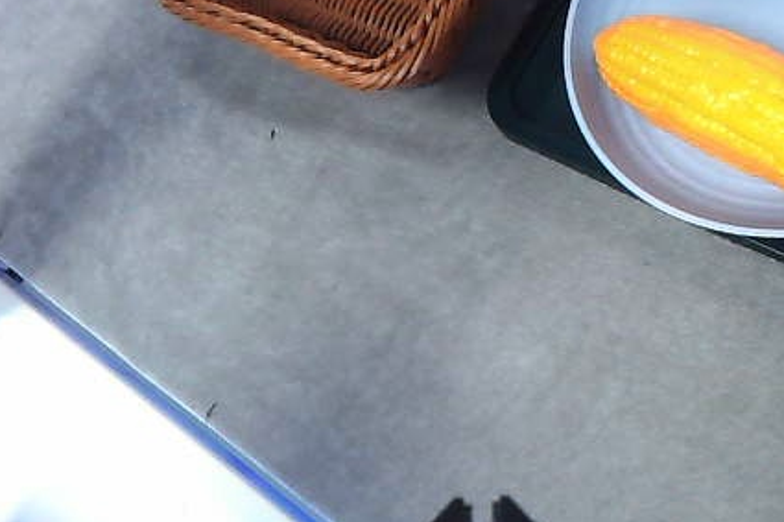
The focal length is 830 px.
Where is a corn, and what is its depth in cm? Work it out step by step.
Position in the image: (772, 117)
Edge pixels: (718, 156), (771, 49)
Apparent size = √((771 − 718)² + (156 − 49)²) = 119 px
Physical size ≈ 4.6 cm
Depth = focal length × physical size / apparent size = 830 × 4.6 / 119 = 32.1 cm
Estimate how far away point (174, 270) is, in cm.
47.3
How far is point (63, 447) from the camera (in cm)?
45.6
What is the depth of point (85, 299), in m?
0.494
